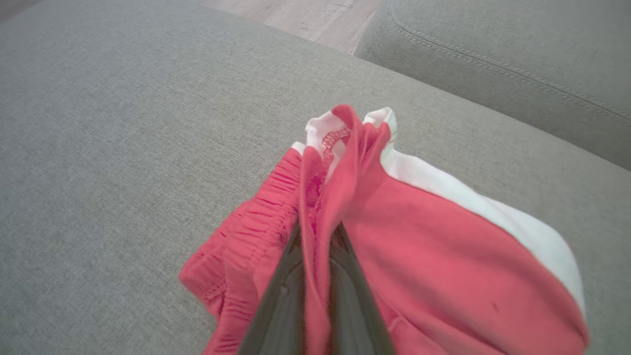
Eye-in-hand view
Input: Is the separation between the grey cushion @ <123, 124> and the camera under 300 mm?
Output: Yes
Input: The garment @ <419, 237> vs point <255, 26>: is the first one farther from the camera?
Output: No
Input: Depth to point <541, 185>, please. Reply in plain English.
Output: Judging by eye, point <541, 185> is 155 mm from the camera.
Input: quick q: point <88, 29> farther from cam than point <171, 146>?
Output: Yes
